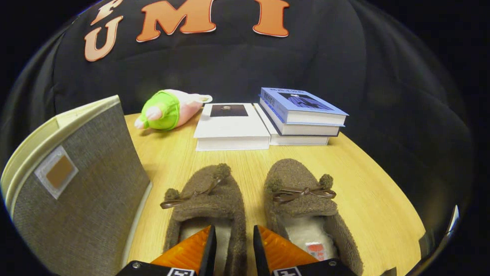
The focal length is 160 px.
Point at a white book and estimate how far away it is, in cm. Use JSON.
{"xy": [229, 129], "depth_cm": 36.0}
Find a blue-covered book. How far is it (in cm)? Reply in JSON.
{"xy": [301, 108], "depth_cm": 30.6}
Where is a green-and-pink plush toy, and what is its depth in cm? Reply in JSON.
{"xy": [171, 105], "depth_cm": 35.8}
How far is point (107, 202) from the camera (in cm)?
13.2
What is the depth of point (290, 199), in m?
0.138
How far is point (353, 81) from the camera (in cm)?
54.6
